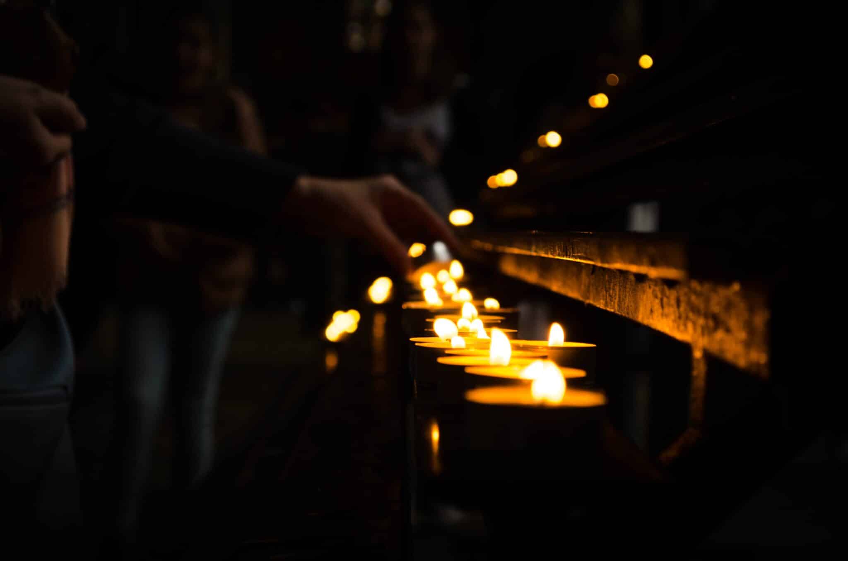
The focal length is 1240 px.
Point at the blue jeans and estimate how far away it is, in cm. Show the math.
Pixel: (147, 388)
Endpoints: (131, 534), (186, 312)
Size in pixels = √((186 - 131)² + (534 - 312)²) = 229 px
Actual size ≈ 66.4 cm
Distance from the camera = focal length × actual size / size in pixels = 1240 × 66.4 / 229 = 359.5 cm
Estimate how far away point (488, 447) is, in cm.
118.8
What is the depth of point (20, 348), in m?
1.94
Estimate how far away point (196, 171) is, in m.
2.26
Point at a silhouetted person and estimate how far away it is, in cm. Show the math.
Pixel: (177, 288)
Endpoints: (134, 538), (210, 21)
Size in pixels = √((210 - 134)² + (538 - 21)²) = 523 px
Actual size ≈ 153.4 cm
Distance from the camera = focal length × actual size / size in pixels = 1240 × 153.4 / 523 = 363.7 cm
